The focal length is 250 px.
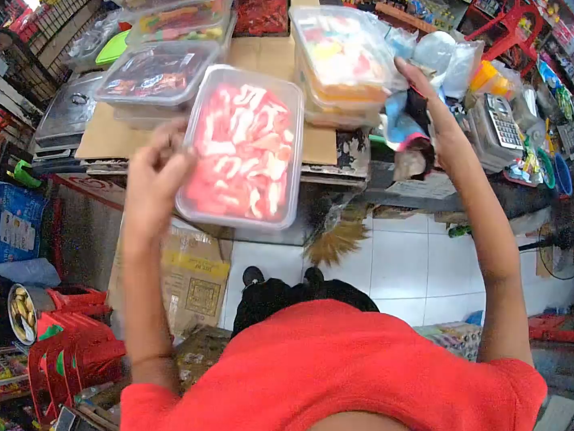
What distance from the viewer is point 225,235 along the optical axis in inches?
51.76

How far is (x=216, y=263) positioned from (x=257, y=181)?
1190 mm

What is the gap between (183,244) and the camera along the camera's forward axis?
1.353 m

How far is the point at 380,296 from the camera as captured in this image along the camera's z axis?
1.300m

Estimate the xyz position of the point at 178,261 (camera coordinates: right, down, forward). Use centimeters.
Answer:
(-63.3, 27.3, 134.2)

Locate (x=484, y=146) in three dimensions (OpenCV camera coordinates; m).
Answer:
(0.637, -0.212, 0.575)

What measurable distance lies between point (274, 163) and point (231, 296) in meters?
1.198

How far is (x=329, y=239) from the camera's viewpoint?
52.51 inches

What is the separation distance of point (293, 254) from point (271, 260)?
12.2cm

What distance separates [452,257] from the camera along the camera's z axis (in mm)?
1349

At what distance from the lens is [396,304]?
1269 millimetres

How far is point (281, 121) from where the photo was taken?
0.827 ft

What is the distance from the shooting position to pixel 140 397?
16.0 cm

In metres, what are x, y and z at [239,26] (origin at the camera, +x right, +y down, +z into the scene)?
(-0.080, -0.363, 0.368)

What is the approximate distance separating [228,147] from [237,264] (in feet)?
3.857

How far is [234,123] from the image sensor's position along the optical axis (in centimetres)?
23.9
